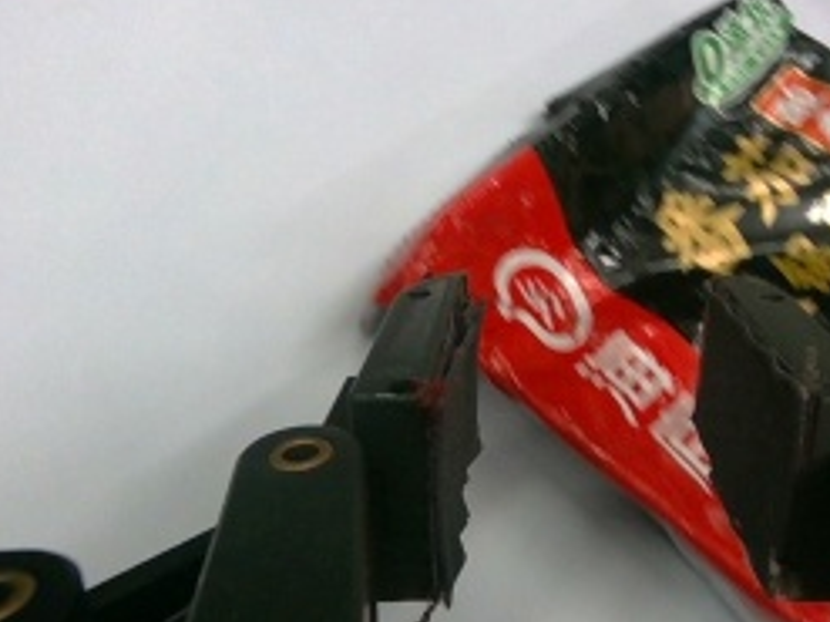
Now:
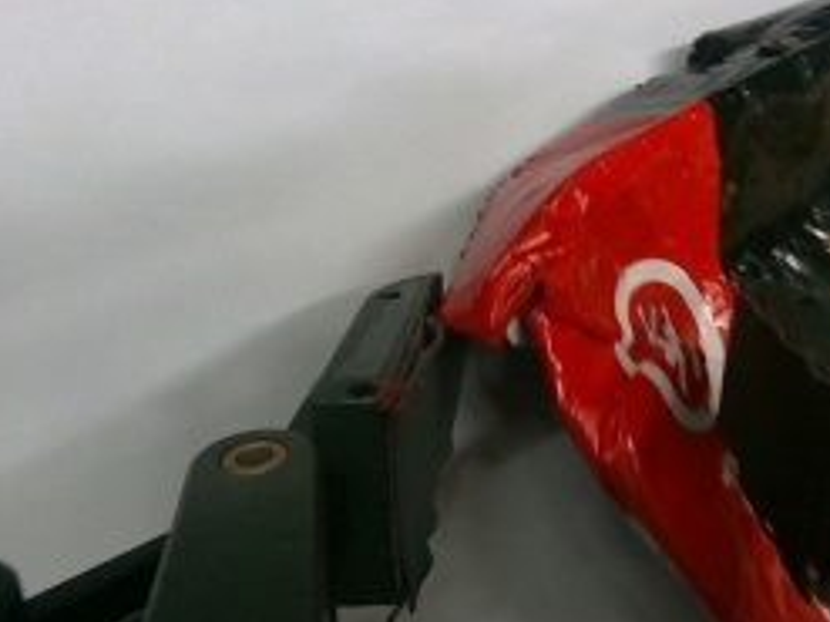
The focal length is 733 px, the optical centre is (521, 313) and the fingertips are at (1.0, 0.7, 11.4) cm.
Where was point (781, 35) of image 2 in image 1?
[594, 87]
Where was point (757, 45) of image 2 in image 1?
[578, 98]
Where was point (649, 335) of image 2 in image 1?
[525, 296]
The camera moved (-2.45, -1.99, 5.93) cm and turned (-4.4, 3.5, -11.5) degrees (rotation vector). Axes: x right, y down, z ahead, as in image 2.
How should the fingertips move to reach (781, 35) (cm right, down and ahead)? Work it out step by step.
Same point in image 1: (594, 87)
Lens distortion: small
Corrected for the turn = (594, 87) rotated by (4.4, -3.5, 11.5) degrees = (601, 41)
Shift in x = 601 − 781 = -180 px
Pixels from centre = 601 − 521 = 80 px
Depth = (focal length × move right − pixels from centre × move ahead) ÷ shift = (733 × (-2.45) − 80 × 5.93) ÷ (-180) = (-1795.85 − 474.4) ÷ (-180) = -2270.25 ÷ (-180) = 12.6 cm
Right of the camera = (x − centre x) × depth ÷ focal length = (781 − 521) × 12.6 ÷ 733 = 4.5 cm
Down from the camera = (y − centre y) × depth ÷ focal length = (35 − 313) × 12.6 ÷ 733 = -4.8 cm
From the fingertips = (right, down, depth) − fingertips = (4.5, -4.8, 12.6) − (1.0, 0.7, 11.4) = (3.5, -5.5, 1.2) cm
Between the fingers? no
